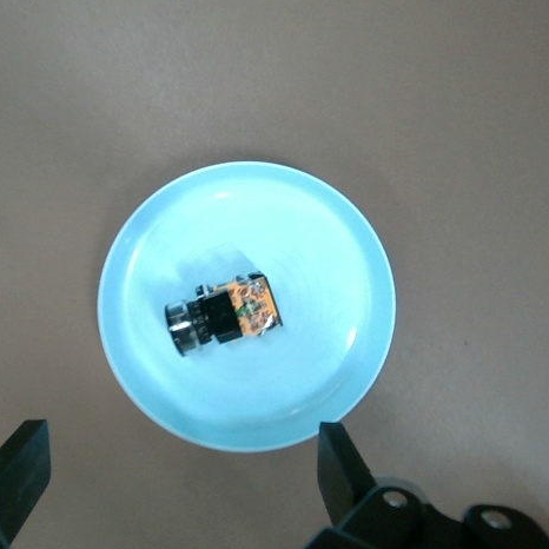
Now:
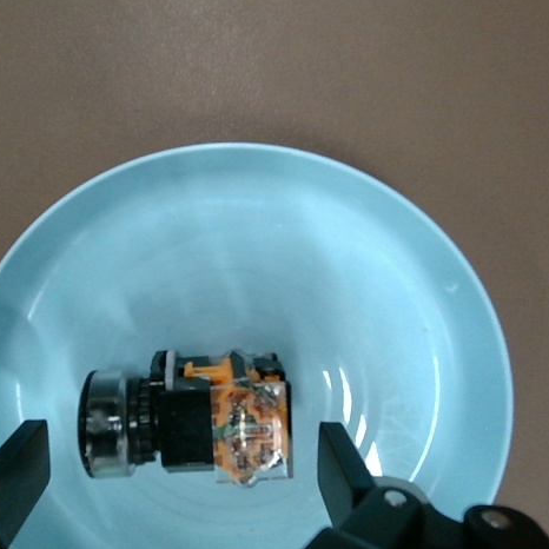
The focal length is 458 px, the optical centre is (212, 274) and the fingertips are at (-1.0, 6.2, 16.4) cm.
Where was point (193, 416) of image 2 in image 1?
[223, 306]
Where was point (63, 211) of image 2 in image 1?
[128, 230]
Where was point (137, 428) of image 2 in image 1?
[197, 323]
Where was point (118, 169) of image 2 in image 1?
[151, 199]
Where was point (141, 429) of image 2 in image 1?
[200, 323]
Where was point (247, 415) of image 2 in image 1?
[250, 299]
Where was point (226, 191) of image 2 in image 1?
[211, 192]
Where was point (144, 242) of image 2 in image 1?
[175, 231]
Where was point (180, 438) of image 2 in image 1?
[220, 319]
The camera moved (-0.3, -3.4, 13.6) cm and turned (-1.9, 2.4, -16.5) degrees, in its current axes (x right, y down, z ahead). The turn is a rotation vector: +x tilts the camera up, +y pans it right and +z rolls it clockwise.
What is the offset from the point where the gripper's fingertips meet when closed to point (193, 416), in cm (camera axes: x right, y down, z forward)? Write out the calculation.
In image 1: (223, 306)
Lens distortion: small
Without the rotation = (223, 306) rotated by (1.9, -2.4, 16.5) degrees = (197, 290)
Shift in y = 290 − 416 = -126 px
Pixels from centre = 290 − 274 = 16 px
Depth = (focal length × move down − pixels from centre × move ahead) ÷ shift = (458 × (-3.4) − 16 × 13.6) ÷ (-126) = (-1557.2 − 217.6) ÷ (-126) = -1774.8 ÷ (-126) = 14.1 cm
Right of the camera = (x − centre x) × depth ÷ focal length = (193 − 212) × 14.1 ÷ 458 = -0.6 cm
Down from the camera = (y − centre y) × depth ÷ focal length = (416 − 274) × 14.1 ÷ 458 = 4.4 cm
From the fingertips = (right, down, depth) − fingertips = (-0.6, 4.4, 14.1) − (-1.0, 6.2, 16.4) = (0.4, -1.8, -2.3) cm
If I closed now, would that point be between the fingertips? no
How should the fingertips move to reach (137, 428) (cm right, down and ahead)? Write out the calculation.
In image 1: (197, 323)
Lens distortion: small
Without the rotation = (197, 323) rotated by (1.9, -2.4, 16.5) degrees = (167, 299)
Shift in y = 299 − 428 = -129 px
Pixels from centre = 299 − 274 = 25 px
Depth = (focal length × move down − pixels from centre × move ahead) ÷ shift = (458 × (-3.4) − 25 × 13.6) ÷ (-129) = (-1557.2 − 340) ÷ (-129) = -1897.2 ÷ (-129) = 14.7 cm
Right of the camera = (x − centre x) × depth ÷ focal length = (137 − 212) × 14.7 ÷ 458 = -2.4 cm
Down from the camera = (y − centre y) × depth ÷ focal length = (428 − 274) × 14.7 ÷ 458 = 4.9 cm
From the fingertips = (right, down, depth) − fingertips = (-2.4, 4.9, 14.7) − (-1.0, 6.2, 16.4) = (-1.4, -1.3, -1.7) cm
If I closed now, would that point be between the fingertips? maybe
